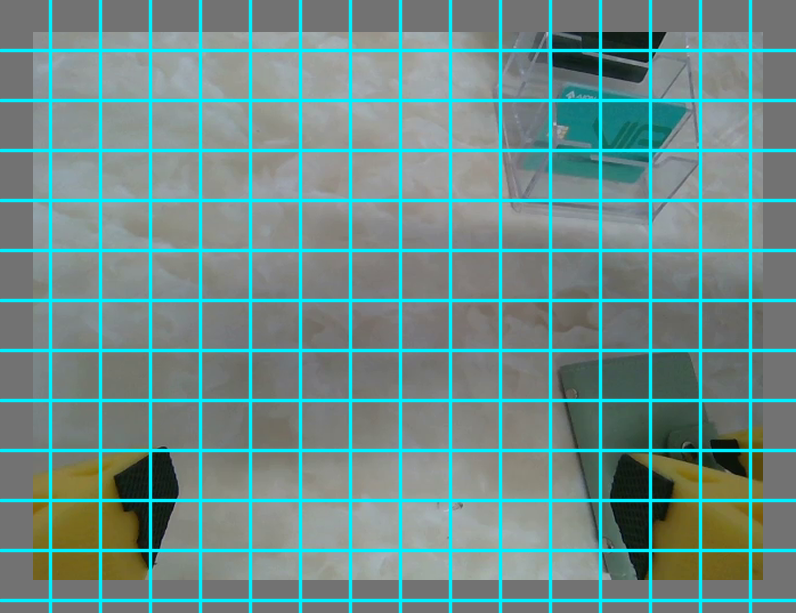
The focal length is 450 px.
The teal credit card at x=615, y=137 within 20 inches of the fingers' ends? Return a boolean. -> true
